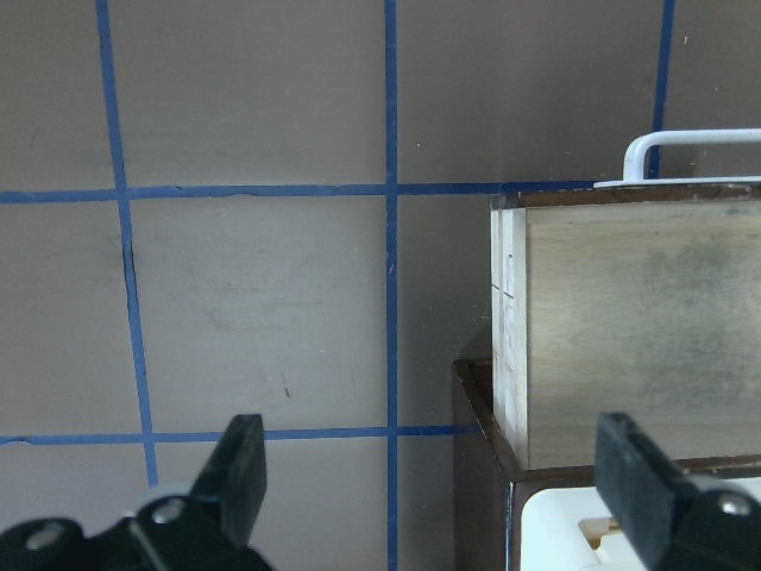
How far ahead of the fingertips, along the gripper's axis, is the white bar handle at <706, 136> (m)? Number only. 0.221
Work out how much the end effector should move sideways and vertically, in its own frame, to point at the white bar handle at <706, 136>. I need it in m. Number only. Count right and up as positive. [0.185, 0.091]
